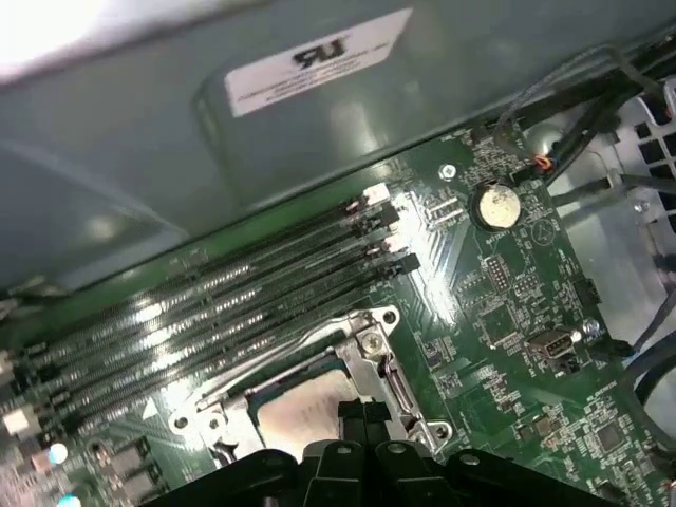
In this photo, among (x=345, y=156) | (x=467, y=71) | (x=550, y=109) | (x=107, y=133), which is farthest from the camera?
(x=550, y=109)

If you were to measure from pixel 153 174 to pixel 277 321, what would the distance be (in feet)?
0.33

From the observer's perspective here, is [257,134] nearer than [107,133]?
No

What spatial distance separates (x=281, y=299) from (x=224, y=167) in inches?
3.31

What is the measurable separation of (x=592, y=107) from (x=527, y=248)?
87mm

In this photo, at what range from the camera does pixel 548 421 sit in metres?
0.19

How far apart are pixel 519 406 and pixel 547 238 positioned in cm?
8.0

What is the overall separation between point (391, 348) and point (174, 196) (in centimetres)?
11.2

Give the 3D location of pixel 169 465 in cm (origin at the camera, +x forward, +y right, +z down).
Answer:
(16.6, -6.7, 8.3)

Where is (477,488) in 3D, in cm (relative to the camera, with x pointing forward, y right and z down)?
(10.4, 3.5, 5.8)

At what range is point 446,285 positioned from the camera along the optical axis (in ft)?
0.62

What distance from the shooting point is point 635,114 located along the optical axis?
21.1 cm

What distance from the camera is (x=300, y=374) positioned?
0.17 meters

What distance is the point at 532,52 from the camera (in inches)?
4.85

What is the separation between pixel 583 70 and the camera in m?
0.19

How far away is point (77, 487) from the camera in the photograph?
0.517 feet

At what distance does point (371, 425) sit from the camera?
139 millimetres

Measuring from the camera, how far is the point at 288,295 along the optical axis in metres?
0.17

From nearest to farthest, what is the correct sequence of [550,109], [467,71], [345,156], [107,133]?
[107,133] → [467,71] → [345,156] → [550,109]

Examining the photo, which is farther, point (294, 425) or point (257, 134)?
point (294, 425)

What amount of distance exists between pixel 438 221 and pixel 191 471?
149 millimetres

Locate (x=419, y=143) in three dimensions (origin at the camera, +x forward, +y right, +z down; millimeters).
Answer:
(191, 37, -53)

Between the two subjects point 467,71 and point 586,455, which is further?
point 586,455
